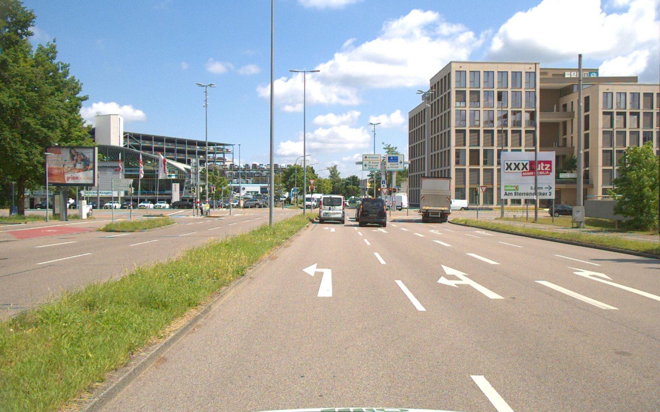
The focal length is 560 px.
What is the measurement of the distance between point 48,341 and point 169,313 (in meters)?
1.47

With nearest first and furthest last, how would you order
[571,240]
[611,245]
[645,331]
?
[645,331] → [611,245] → [571,240]

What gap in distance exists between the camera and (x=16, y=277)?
11.2 meters

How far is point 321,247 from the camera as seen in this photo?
1849 centimetres

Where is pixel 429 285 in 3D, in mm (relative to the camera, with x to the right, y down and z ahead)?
(1787, 1490, 10532)

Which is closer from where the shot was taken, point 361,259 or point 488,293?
point 488,293

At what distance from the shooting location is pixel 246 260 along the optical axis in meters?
12.0

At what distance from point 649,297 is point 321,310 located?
5681mm

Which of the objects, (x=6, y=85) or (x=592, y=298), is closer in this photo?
(x=592, y=298)

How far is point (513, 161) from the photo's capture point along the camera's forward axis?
52013 mm

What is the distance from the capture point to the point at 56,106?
4213cm

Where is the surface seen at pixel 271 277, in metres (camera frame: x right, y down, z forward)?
(-1.31, 1.47, 11.41)

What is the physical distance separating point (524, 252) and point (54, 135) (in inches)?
1540

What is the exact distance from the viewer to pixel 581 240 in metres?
22.0

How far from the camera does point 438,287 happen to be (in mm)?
10214

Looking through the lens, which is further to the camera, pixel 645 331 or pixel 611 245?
pixel 611 245

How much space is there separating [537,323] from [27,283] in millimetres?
8936

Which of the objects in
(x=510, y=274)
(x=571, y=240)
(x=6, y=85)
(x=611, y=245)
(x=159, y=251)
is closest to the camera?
(x=510, y=274)

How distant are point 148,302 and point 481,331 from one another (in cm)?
420

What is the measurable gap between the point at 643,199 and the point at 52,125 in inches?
1646

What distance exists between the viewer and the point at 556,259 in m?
15.6

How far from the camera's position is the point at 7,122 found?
43.3 m

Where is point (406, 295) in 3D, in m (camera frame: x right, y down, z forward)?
(1.21, 1.49, 9.39)
